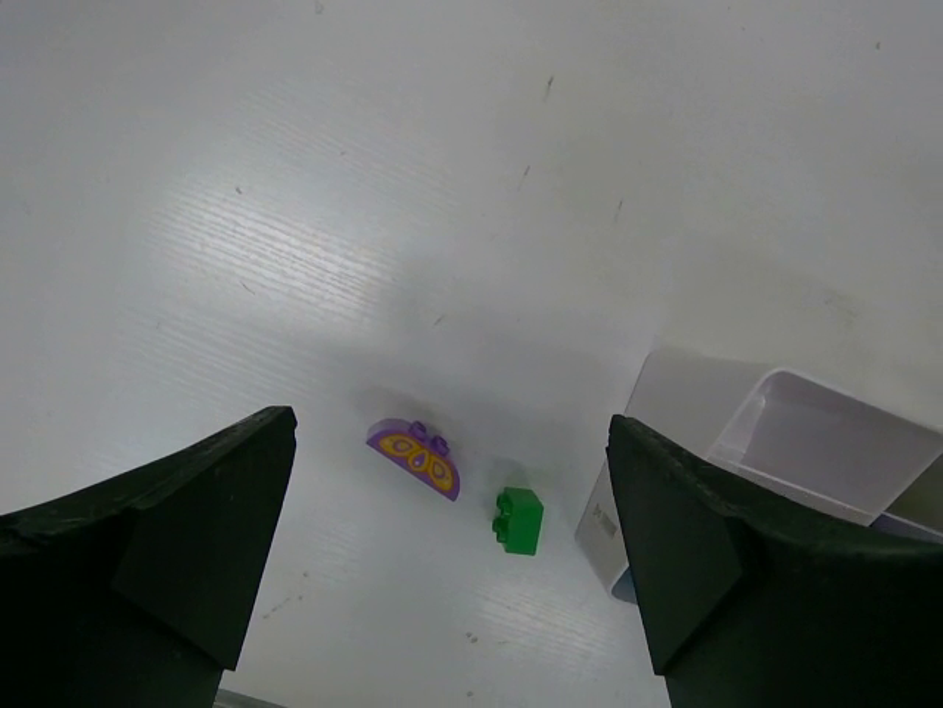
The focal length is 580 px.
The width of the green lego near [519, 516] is 1.1 in.
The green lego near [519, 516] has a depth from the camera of 13.7 in.
